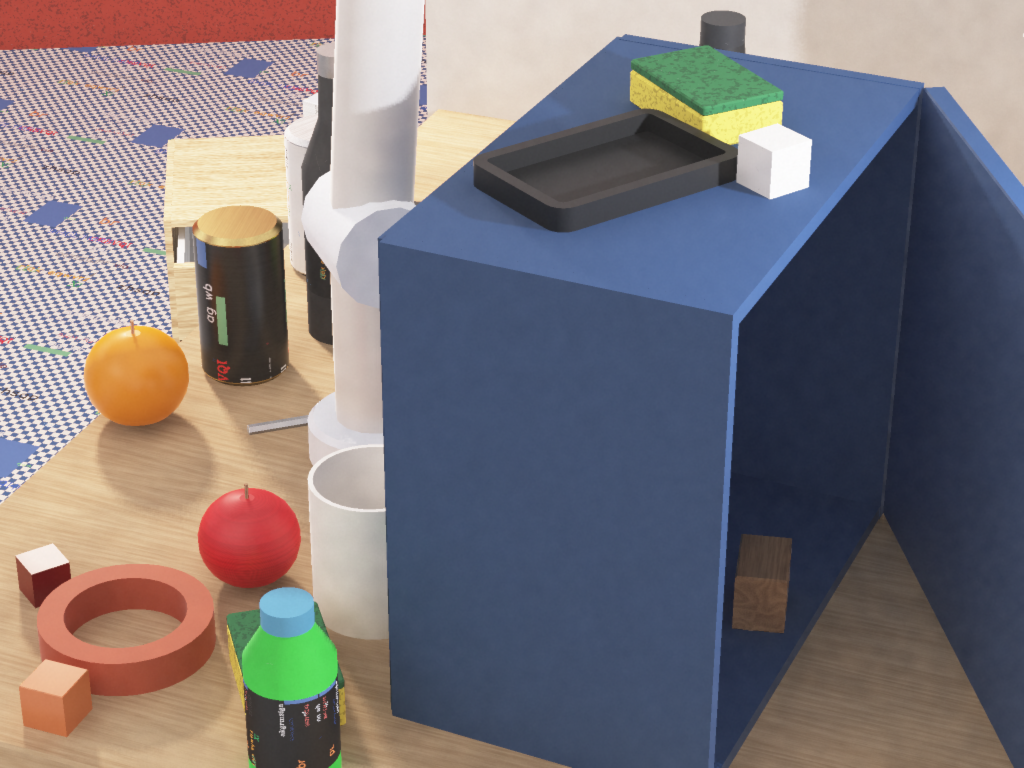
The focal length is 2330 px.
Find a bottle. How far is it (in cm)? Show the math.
Location: (291, 687)
Opposite edges: (243, 680), (337, 676)
Apparent size = √((337 - 243)² + (680 - 676)²) = 94 px
Actual size ≈ 5.2 cm
Distance = focal length · actual size / apparent size = 2330 · 5.2 / 94 = 128.9 cm
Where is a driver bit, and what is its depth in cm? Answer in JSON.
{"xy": [277, 425], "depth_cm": 168.4}
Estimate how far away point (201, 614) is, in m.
1.44
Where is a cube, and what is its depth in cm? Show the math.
Location: (55, 698)
Opposite edges: (19, 689), (91, 707)
Apparent size = √((91 - 19)² + (707 - 689)²) = 74 px
Actual size ≈ 4.5 cm
Distance = focal length · actual size / apparent size = 2330 · 4.5 / 74 = 141.7 cm
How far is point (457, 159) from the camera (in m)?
2.11
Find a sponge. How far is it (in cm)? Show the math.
Location: (706, 92)
Opposite edges: (633, 60), (781, 120)
Apparent size = √((781 - 633)² + (120 - 60)²) = 160 px
Actual size ≈ 10.0 cm
Distance = focal length · actual size / apparent size = 2330 · 10.0 / 160 = 145.6 cm
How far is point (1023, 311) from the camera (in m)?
1.28
